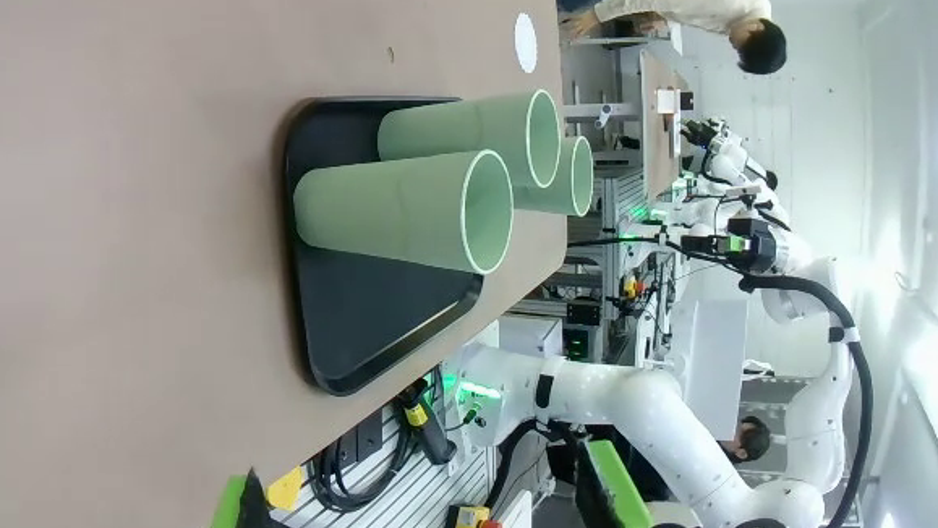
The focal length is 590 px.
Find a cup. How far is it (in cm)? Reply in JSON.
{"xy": [519, 127], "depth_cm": 46.9}
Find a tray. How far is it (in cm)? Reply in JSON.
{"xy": [366, 310], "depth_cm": 55.1}
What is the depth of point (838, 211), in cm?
423.8
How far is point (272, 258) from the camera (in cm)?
44.4
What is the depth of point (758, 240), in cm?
86.3
